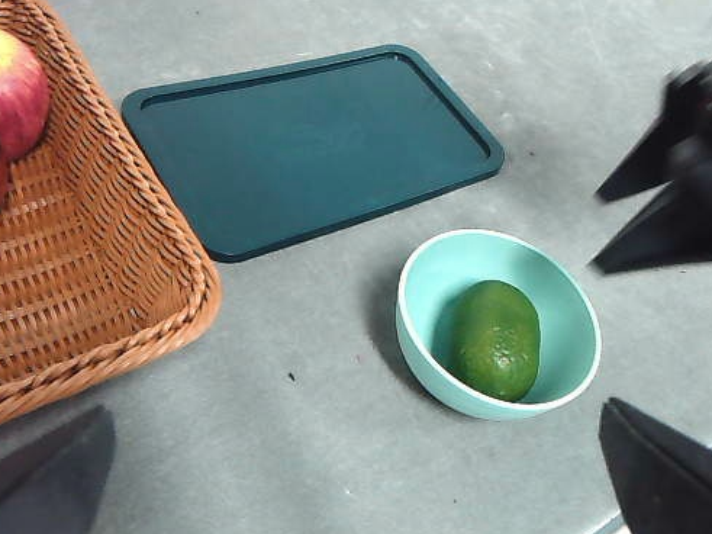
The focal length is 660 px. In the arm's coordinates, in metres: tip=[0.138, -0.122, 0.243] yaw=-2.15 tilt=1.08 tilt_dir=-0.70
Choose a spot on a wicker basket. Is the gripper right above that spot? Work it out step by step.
Wicker basket: at (61, 290)
Going straight down, the gripper lands: below the picture
Offset right in the picture ≈ -0.126 m
Offset up in the picture ≈ 0.169 m
Picture right, in the arm's axes = (cos(yaw), sin(yaw)) = (cos(-2.15), sin(-2.15)) = (-0.547, -0.837)
Picture up, in the arm's axes = (-sin(yaw), cos(yaw)) = (0.837, -0.547)
Move = offset right * picture right + offset up * picture up = -0.126 * (-0.547, -0.837) + 0.169 * (0.837, -0.547) = (0.210, 0.013) m
Goal = tip + move = (0.138, -0.122) + (0.210, 0.013) = (0.348, -0.109) m
Length of the move = sqrt(0.210^2 + 0.013^2) = 0.210 m
Lined up (within 0.02 m)? 0.210 >= 0.02, so no
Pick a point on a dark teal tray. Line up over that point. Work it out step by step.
Dark teal tray: at (308, 147)
Going straight down, the gripper lands: below the picture
Offset right in the picture ≈ 0.004 m
Offset up in the picture ≈ 0.328 m
Picture right, in the arm's axes = (cos(yaw), sin(yaw)) = (cos(-2.15), sin(-2.15)) = (-0.547, -0.837)
Picture up, in the arm's axes = (-sin(yaw), cos(yaw)) = (0.837, -0.547)
Move = offset right * picture right + offset up * picture up = 0.004 * (-0.547, -0.837) + 0.328 * (0.837, -0.547) = (0.272, -0.183) m
Goal = tip + move = (0.138, -0.122) + (0.272, -0.183) = (0.410, -0.305) m
Length of the move = sqrt(0.272^2 + (-0.183)^2) = 0.328 m
Lined up before the move (within 0.02 m)? 0.328 >= 0.02, so no
